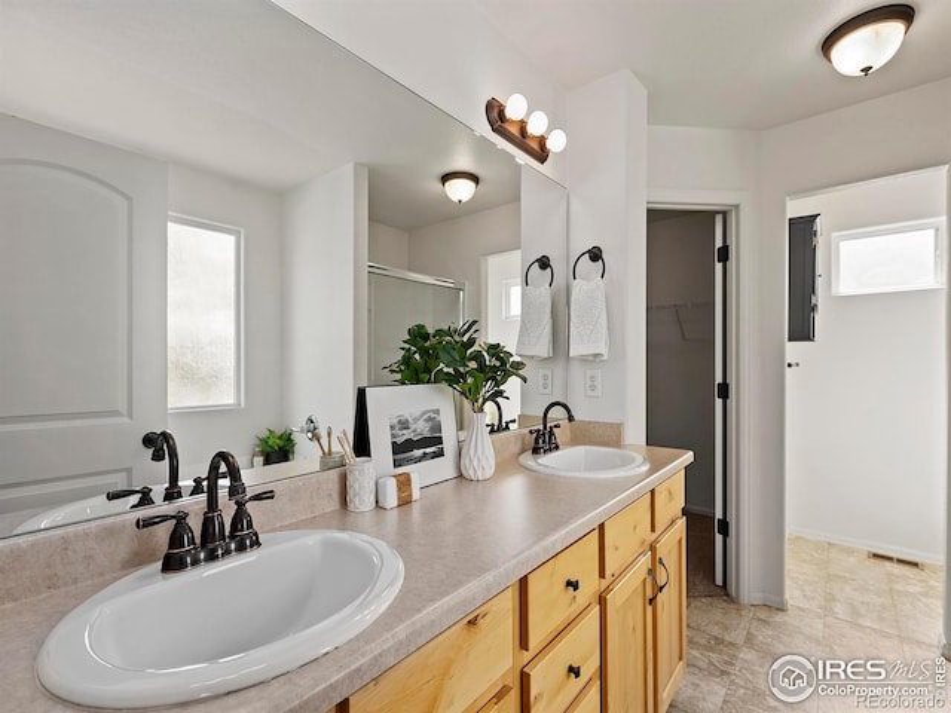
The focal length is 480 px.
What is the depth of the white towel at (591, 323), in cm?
205.1
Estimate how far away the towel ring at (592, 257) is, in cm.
210.0
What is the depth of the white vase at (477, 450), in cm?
147.8
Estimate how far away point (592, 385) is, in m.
2.123
